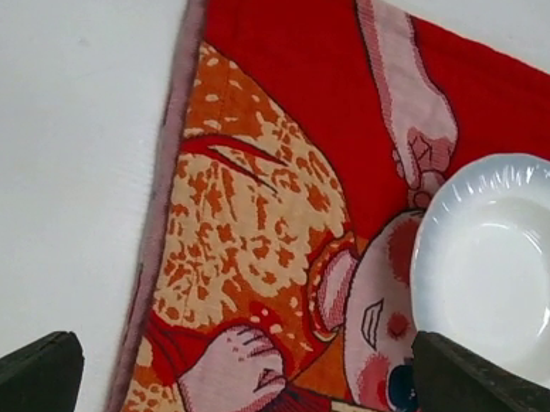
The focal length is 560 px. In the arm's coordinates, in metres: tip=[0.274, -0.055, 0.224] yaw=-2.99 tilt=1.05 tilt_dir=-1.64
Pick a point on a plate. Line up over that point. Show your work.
Plate: at (516, 271)
Going straight down, the gripper lands at: (139, 346)
Offset right in the picture: about 0.299 m
Offset up in the picture: about 0.057 m
Picture right, in the arm's axes = (cos(yaw), sin(yaw)) = (cos(-2.99), sin(-2.99)) = (-0.989, -0.151)
Picture up, in the arm's axes = (-sin(yaw), cos(yaw)) = (0.151, -0.989)
Move = offset right * picture right + offset up * picture up = 0.299 * (-0.989, -0.151) + 0.057 * (0.151, -0.989) = (-0.287, -0.102) m
Target = tip + move = (0.274, -0.055) + (-0.287, -0.102) = (-0.013, -0.157) m
Distance to move = sqrt((-0.287)^2 + (-0.102)^2) = 0.305 m
Lined up already (within 0.02 m)? 0.305 >= 0.02, so no
